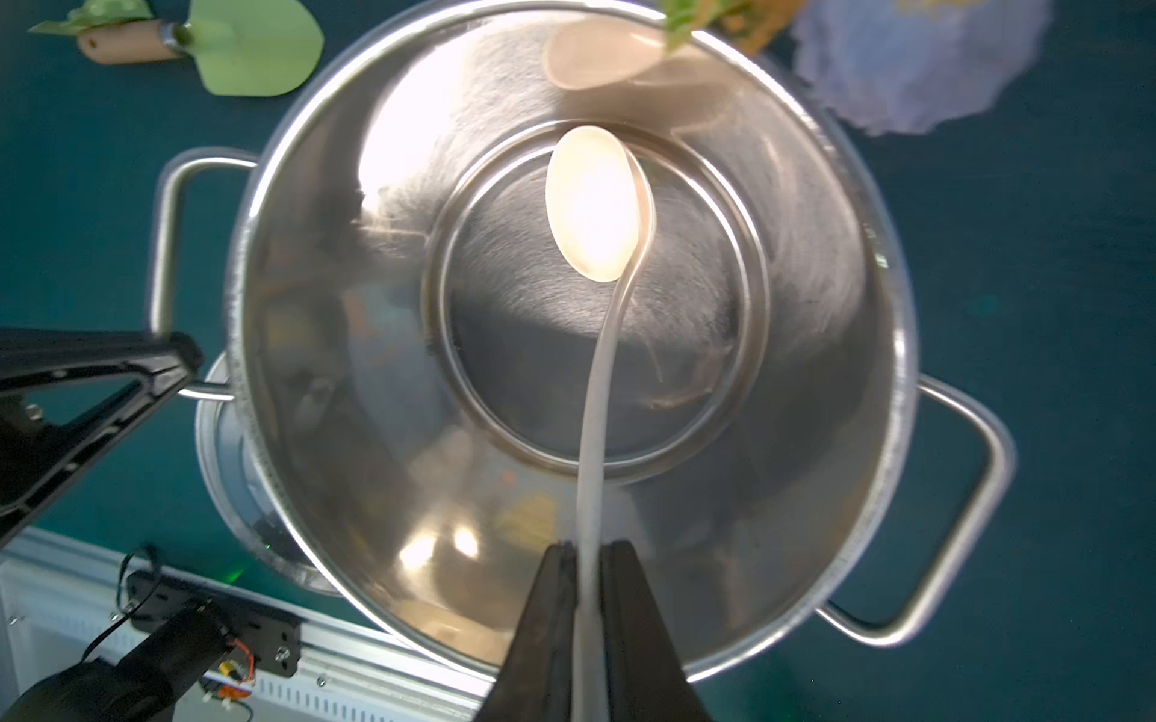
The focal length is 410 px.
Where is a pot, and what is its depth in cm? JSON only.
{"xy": [415, 319], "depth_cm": 29.5}
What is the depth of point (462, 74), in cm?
17.7
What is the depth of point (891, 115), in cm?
26.6
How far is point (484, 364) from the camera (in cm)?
33.6
